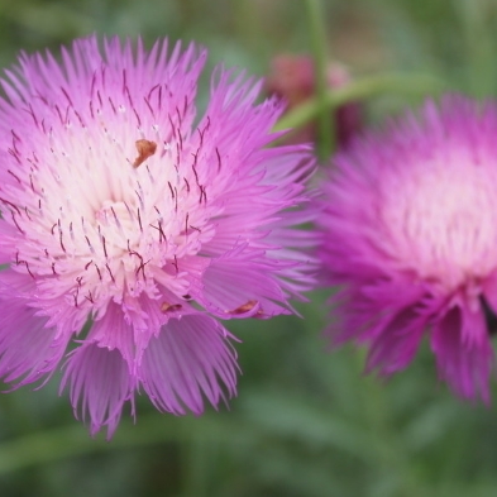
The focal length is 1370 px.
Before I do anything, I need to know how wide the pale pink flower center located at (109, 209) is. 26 millimetres
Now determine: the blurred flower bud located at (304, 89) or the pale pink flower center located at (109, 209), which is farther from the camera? the blurred flower bud
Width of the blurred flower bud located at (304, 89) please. 18 millimetres
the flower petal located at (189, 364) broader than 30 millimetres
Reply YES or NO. NO
